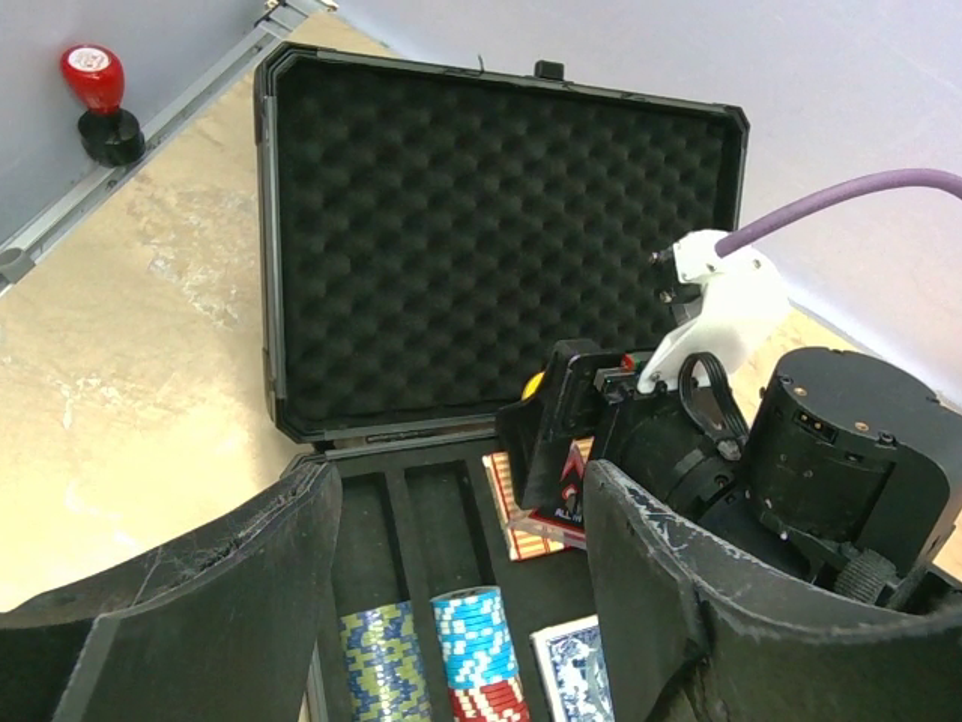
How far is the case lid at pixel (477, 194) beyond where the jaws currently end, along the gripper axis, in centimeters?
26.8
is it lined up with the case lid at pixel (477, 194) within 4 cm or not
No
